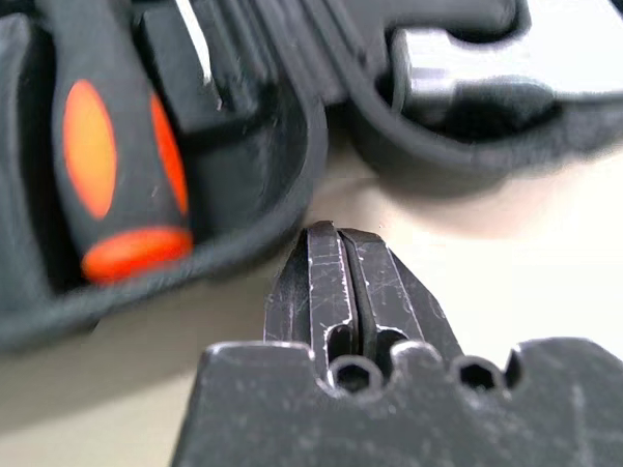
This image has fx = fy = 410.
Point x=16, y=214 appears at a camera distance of 8.5 cm.
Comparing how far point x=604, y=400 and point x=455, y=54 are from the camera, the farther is point x=455, y=54.
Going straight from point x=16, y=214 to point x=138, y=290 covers 3.5 cm.
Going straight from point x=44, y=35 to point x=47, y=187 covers 4.3 cm.
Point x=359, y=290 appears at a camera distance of 7.0 cm.
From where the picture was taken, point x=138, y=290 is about 7.5 cm away.
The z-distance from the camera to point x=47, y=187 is 9.0 cm.
